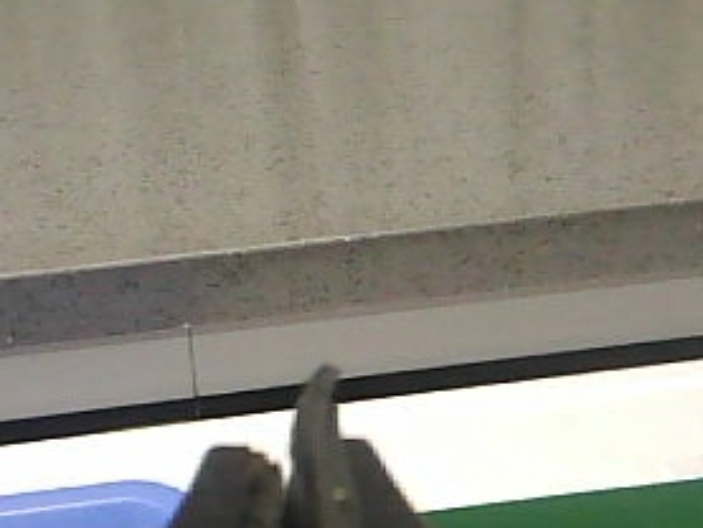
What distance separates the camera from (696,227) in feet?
2.032

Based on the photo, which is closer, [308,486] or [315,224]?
[308,486]

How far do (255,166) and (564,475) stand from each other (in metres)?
0.235

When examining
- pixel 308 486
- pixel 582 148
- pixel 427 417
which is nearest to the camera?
pixel 308 486

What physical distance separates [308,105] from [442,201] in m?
0.166

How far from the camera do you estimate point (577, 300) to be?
63.3cm

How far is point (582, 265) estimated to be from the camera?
24.49 inches

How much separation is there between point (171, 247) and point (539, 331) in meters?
0.192

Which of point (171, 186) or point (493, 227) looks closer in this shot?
point (493, 227)

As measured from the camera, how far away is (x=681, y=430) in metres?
0.611

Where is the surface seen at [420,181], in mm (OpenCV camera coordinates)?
(36, -43, 652)

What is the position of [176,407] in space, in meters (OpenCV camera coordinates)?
(-0.090, 0.074, 0.639)

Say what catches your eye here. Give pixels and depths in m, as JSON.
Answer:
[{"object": "grey speckled counter", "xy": [237, 140], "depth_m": 0.714}]

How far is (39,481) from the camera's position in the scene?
592 millimetres

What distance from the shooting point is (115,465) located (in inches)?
23.71

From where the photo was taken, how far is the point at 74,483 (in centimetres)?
58.9

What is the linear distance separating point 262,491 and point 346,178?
0.555 meters

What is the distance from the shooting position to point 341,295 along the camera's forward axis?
2.006ft
